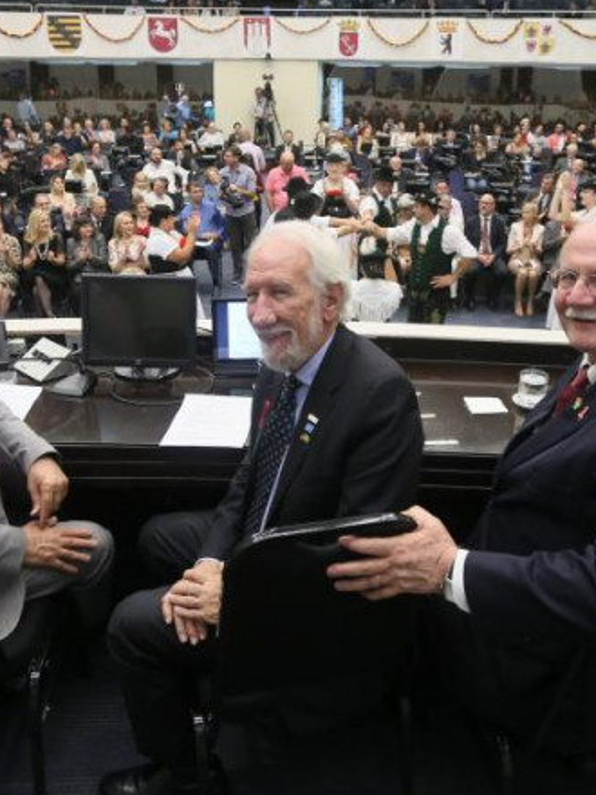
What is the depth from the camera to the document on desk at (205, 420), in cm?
265.6
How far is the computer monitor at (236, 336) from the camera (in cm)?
305.5
